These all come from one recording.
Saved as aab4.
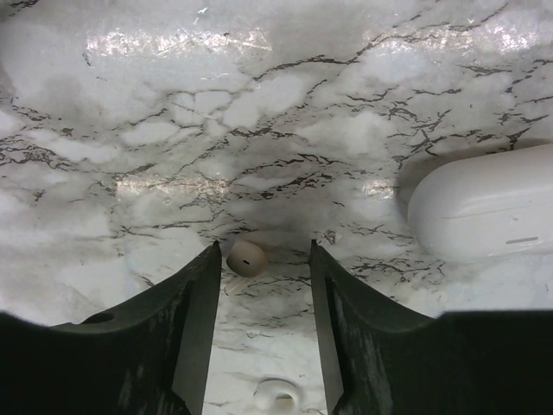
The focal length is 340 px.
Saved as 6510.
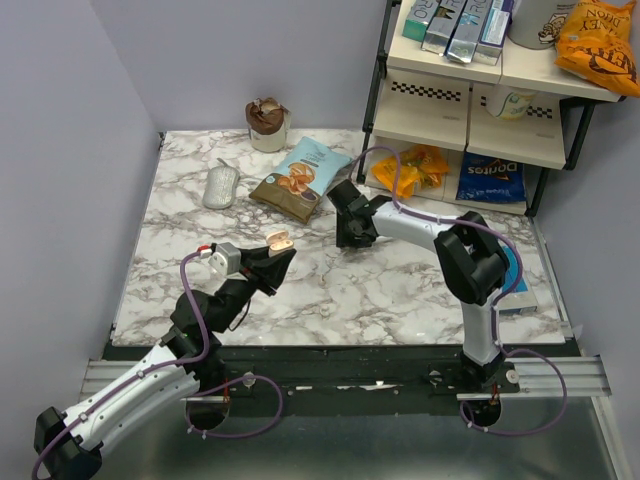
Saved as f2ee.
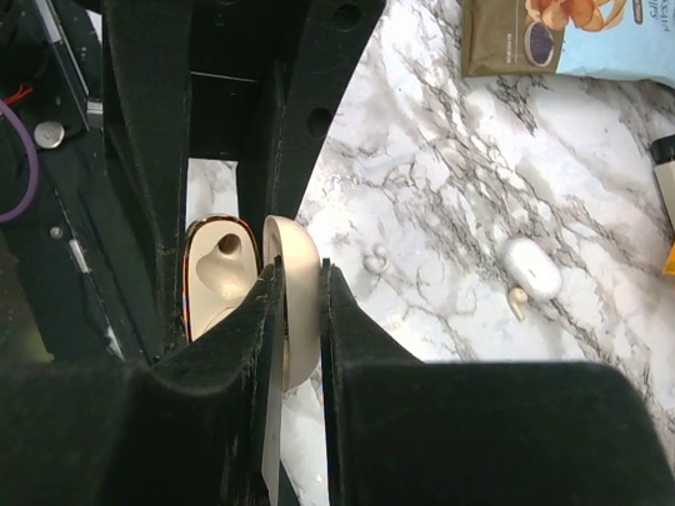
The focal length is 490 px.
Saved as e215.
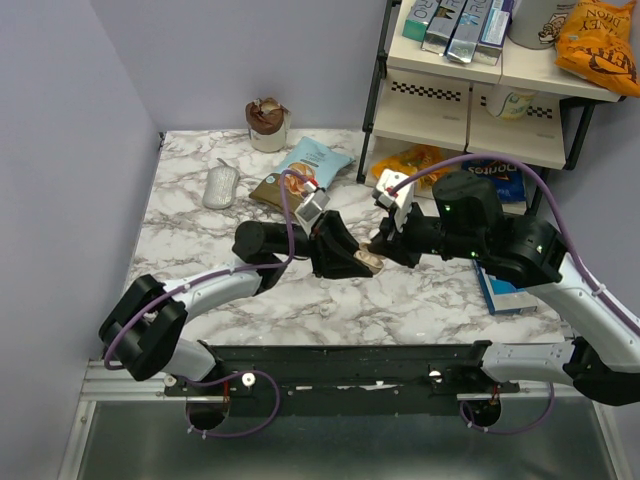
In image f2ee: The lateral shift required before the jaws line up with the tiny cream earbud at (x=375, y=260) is 6cm right.
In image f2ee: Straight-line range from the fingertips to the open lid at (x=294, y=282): 1cm.
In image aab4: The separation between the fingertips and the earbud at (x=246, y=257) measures 1cm.
